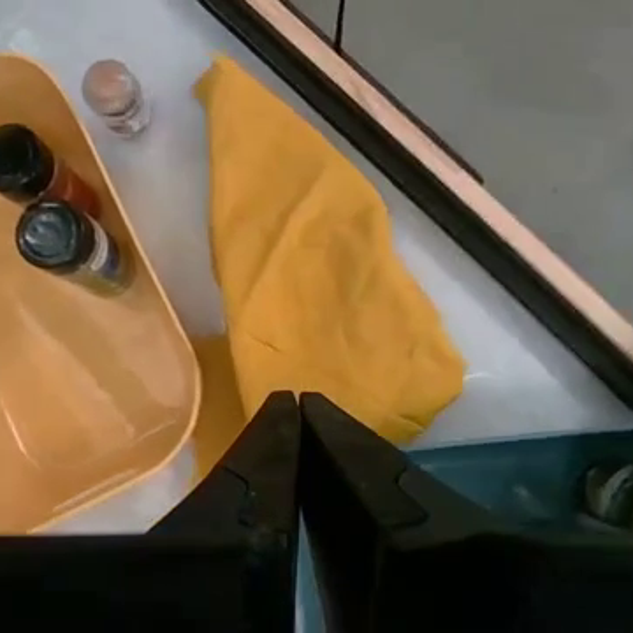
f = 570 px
- For a two-finger grasp, how wide is the small pale-topped jar? Reply in plain English.
- The real-world width of the small pale-topped jar is close to 4.0 cm.
- Before I go further, how long is the small pale-topped jar? Reply in plain English.
- The longest measurement of the small pale-topped jar is around 6.2 cm.
